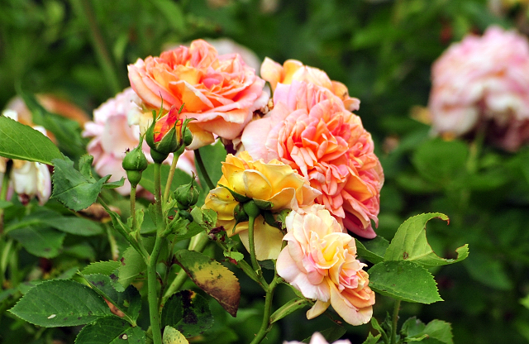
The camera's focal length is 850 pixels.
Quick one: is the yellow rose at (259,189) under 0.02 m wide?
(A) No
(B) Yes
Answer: A
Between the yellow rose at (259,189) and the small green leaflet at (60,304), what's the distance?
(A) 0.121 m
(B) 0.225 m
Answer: A
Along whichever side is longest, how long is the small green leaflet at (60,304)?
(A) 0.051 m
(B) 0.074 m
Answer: A
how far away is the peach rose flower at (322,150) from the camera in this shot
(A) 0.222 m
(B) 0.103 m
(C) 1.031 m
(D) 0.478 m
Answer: D
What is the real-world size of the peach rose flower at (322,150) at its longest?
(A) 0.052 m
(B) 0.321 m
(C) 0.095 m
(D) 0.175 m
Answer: C
